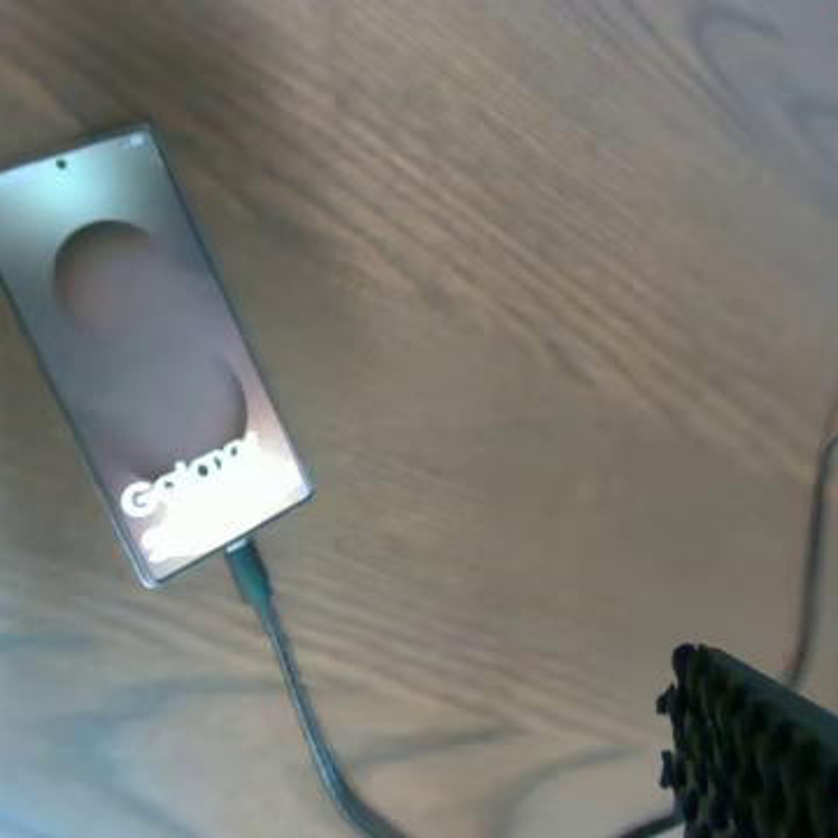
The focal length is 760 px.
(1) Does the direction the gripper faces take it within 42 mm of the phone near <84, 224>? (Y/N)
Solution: N
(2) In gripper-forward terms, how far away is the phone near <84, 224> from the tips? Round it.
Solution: Approximately 21 cm
